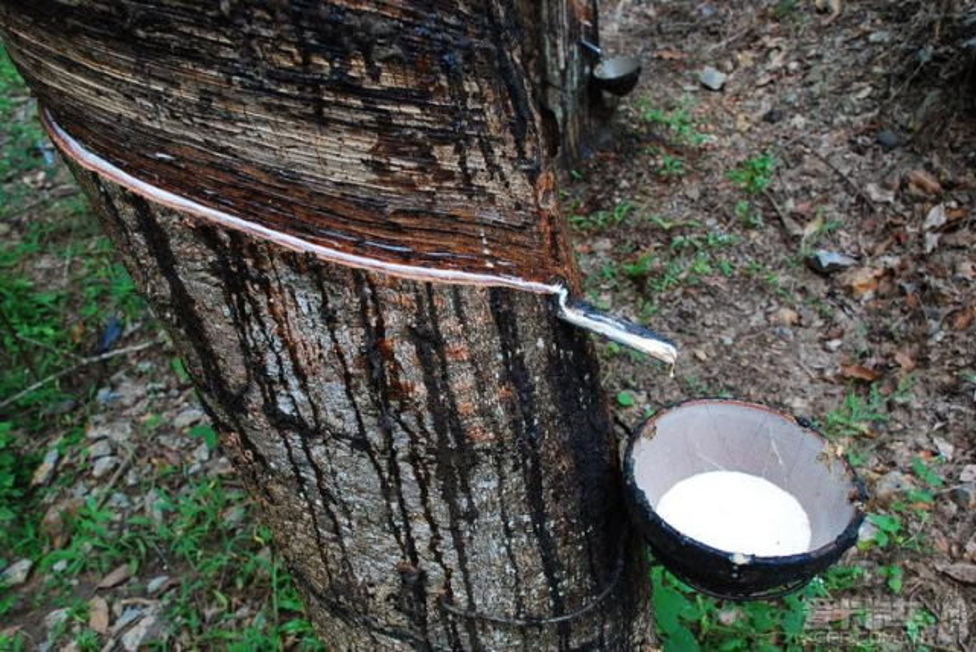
(1) 10 in wide hole, the black cup on tree near (746, 454) pass or not
Return a boolean.
Solution: True
(2) Could you check which is nearer to the camera, the metal tapping spout near (615, 329) or the black cup on tree near (746, 454)?
Solution: metal tapping spout
(3) Quick check: how far is the metal tapping spout near (615, 329) from the black cup on tree near (746, 454), in inches? Number only.
Solution: 7.5
